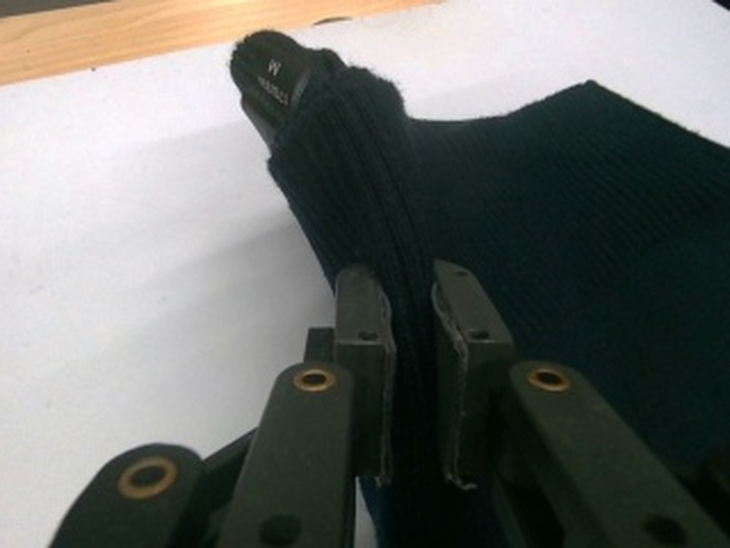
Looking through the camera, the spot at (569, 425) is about 62 millimetres away.
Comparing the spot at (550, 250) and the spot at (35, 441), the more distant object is the spot at (550, 250).
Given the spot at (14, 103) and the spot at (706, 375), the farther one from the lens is the spot at (14, 103).
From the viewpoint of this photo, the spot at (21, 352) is 146 millimetres away.
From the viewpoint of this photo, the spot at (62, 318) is 154 millimetres away.
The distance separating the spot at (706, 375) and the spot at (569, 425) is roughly 115 millimetres.
